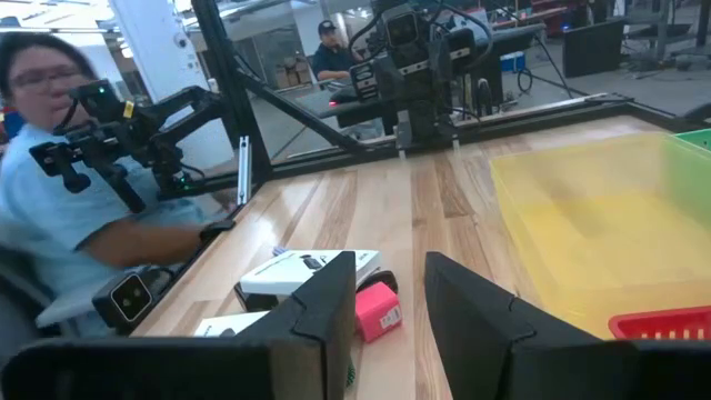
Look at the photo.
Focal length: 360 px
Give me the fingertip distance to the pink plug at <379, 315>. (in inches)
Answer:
8.3 in.
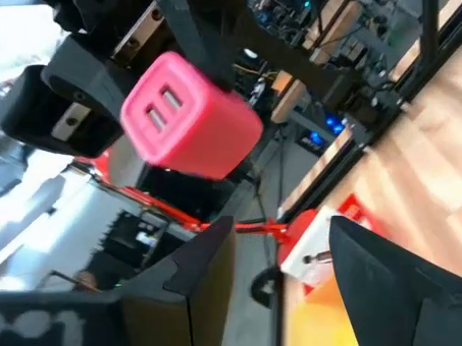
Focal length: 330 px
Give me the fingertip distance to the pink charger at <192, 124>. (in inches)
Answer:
1.8 in.
